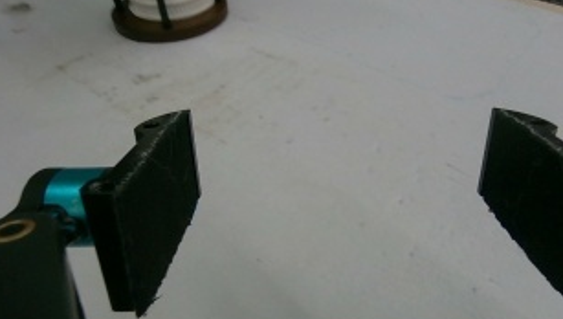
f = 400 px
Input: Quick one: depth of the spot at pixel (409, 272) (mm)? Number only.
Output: 185
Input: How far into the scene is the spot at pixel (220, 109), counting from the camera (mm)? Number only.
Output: 283
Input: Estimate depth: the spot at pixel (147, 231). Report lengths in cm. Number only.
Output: 8.4
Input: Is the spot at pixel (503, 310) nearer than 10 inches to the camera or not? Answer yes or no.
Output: Yes.
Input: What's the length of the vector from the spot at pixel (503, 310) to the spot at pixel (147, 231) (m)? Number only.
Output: 0.159
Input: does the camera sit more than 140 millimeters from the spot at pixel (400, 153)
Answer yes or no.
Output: Yes.
